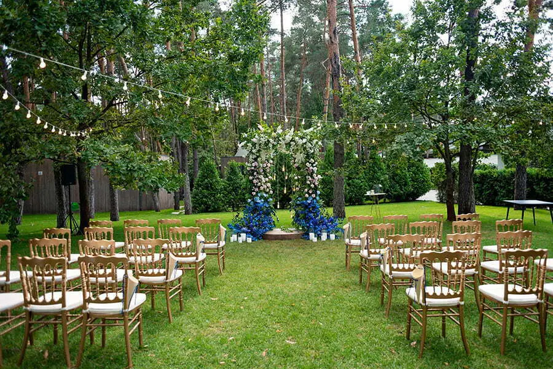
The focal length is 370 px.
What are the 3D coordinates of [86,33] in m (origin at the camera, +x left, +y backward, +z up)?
(4.73, -9.24, 3.77)

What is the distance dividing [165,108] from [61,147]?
9.36 feet

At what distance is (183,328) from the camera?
13.8 feet

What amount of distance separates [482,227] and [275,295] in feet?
25.0

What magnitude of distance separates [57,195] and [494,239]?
12.1 meters

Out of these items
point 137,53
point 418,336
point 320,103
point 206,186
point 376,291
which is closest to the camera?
point 418,336

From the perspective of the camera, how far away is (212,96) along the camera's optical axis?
36.6 feet

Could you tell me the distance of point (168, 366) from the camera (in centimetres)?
336

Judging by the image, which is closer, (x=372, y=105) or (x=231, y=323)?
(x=231, y=323)

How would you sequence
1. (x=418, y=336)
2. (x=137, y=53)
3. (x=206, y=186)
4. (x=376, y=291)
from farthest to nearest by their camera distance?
(x=206, y=186) > (x=137, y=53) > (x=376, y=291) > (x=418, y=336)

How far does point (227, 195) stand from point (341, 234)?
778cm

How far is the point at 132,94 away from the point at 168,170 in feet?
7.49

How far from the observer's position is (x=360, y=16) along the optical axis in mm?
21906

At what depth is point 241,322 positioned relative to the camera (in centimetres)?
434

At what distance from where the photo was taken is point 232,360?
346 centimetres

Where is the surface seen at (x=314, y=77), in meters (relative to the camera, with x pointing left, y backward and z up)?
(-2.73, -26.80, 7.78)

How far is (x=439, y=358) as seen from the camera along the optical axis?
11.3 feet

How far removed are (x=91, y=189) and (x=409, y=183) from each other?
14.5 metres

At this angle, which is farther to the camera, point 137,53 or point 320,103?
point 320,103

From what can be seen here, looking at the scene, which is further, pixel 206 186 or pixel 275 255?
pixel 206 186

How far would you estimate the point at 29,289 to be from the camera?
3.50 m

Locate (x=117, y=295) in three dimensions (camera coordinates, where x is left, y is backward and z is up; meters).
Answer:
(1.49, -3.47, -1.04)

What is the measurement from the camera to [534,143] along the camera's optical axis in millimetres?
9750
